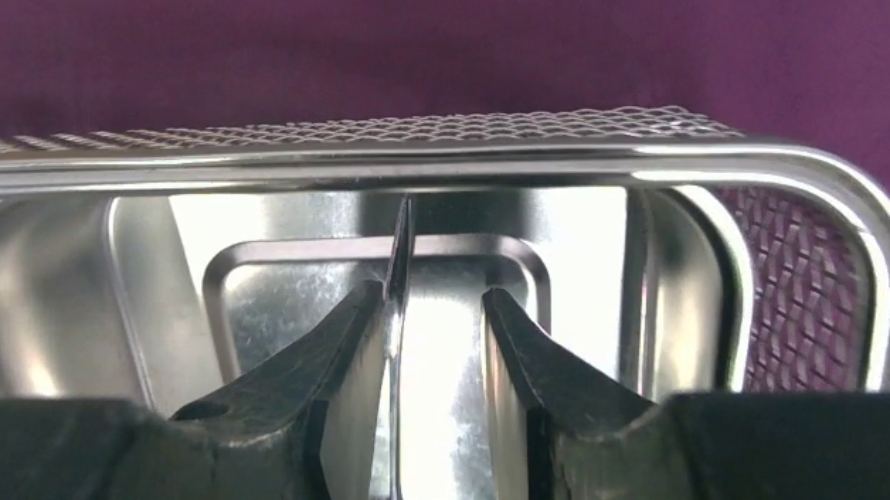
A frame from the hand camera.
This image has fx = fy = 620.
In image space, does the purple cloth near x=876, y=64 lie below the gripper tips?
No.
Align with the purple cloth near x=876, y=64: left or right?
It's right for the purple cloth near x=876, y=64.
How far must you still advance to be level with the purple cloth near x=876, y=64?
Roughly 3.8 cm ahead of the tips.
